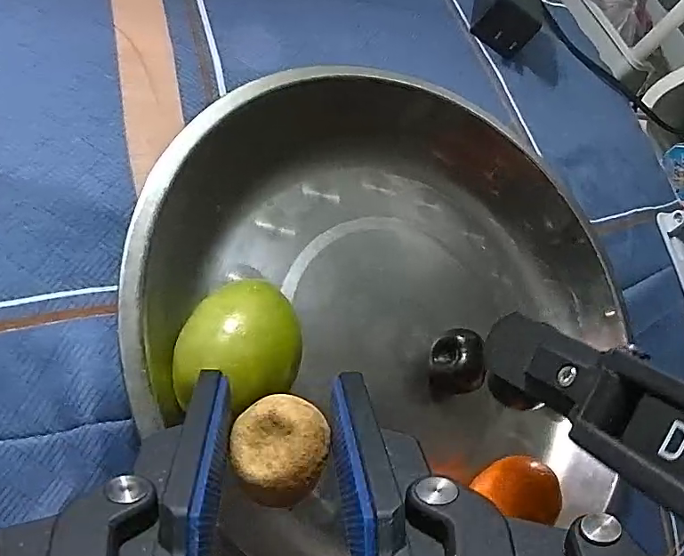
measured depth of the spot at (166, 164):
17.1 cm
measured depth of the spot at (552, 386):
13.1 cm
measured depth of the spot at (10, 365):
15.3 cm
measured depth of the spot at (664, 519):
26.8 cm
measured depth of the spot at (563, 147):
34.7 cm
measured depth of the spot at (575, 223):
26.5 cm
